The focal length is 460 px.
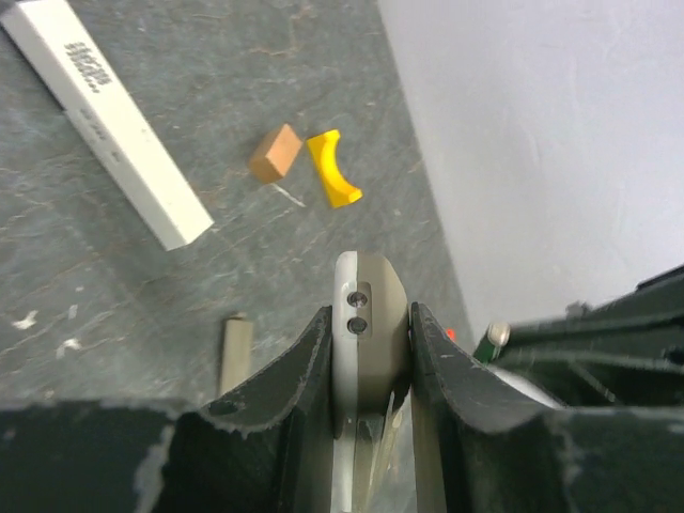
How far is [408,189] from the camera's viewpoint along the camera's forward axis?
668 millimetres

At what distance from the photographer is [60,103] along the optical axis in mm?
281

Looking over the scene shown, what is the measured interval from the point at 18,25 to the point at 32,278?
13.4cm

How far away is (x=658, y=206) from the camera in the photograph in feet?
2.024

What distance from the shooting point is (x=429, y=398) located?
3.37 inches

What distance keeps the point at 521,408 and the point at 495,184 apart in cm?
70.4

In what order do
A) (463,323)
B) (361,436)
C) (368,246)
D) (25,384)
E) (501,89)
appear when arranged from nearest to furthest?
(361,436), (25,384), (368,246), (501,89), (463,323)

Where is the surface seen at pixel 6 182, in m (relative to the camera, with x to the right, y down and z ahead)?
(-0.172, -0.038, 0.251)

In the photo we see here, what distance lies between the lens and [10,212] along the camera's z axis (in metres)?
0.250

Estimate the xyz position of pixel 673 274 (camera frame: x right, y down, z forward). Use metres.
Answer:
(0.163, 0.009, 0.212)

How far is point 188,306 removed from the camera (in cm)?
32.4

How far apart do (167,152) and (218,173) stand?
0.150 ft

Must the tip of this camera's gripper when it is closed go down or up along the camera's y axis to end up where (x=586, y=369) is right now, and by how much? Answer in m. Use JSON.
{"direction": "down", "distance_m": 0.033}

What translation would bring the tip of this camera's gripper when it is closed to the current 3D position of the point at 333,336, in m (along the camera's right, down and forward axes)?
(-0.012, 0.001, -0.032)

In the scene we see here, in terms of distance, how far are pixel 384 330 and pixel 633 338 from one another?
14.8cm

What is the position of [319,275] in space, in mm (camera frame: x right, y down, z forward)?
(-21, 18, 452)

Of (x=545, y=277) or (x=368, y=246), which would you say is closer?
(x=368, y=246)

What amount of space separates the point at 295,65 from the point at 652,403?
436mm

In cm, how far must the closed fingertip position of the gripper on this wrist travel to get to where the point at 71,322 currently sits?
19.4

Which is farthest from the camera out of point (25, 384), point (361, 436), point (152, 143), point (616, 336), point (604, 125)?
point (604, 125)

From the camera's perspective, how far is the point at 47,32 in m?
0.257

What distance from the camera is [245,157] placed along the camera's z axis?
15.72 inches

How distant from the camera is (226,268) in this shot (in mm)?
358

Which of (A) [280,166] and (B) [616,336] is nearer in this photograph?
(B) [616,336]

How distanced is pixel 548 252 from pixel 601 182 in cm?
13.1

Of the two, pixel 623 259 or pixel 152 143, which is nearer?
pixel 152 143

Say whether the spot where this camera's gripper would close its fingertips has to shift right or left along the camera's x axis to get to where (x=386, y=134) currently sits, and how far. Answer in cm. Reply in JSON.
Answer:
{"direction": "right", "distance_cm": 5.2}
